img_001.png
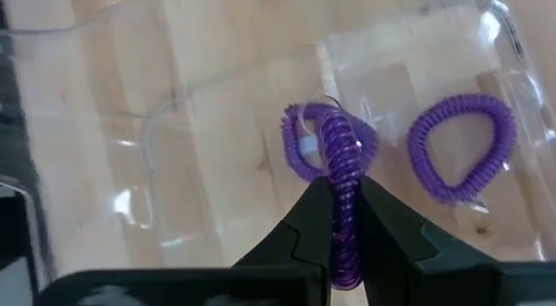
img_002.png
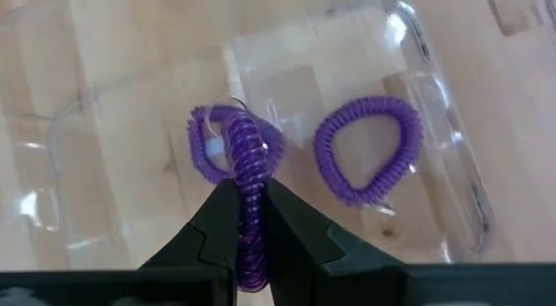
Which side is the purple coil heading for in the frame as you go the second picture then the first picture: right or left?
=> right
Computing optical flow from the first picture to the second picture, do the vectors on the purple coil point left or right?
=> left
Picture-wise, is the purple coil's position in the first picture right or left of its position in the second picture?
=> right
